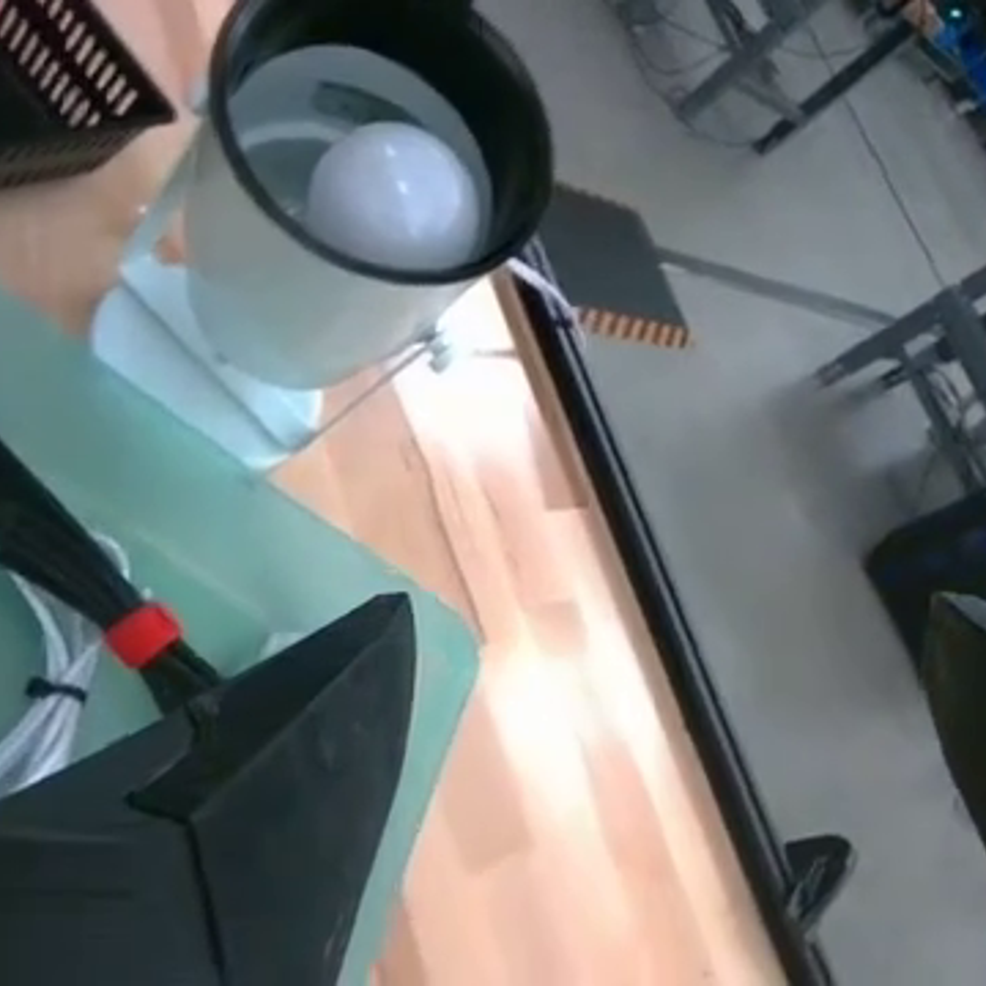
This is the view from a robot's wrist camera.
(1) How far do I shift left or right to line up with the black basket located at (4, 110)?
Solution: left: 27.4 cm
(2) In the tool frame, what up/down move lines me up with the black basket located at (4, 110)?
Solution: up: 7.4 cm
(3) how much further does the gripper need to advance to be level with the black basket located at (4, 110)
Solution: 32.6 cm
